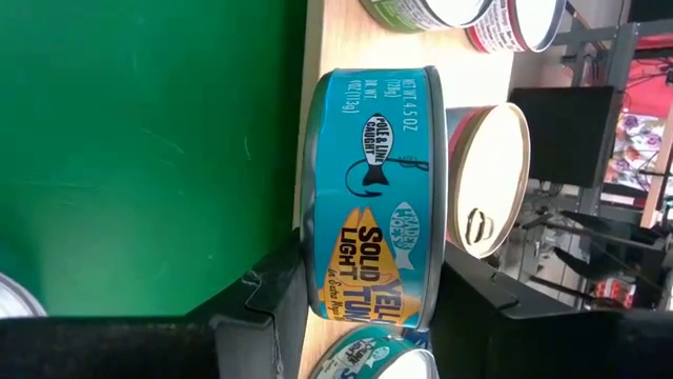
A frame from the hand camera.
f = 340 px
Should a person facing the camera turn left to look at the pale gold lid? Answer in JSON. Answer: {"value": "yes"}
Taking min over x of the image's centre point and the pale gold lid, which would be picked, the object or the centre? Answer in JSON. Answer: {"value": "the centre"}
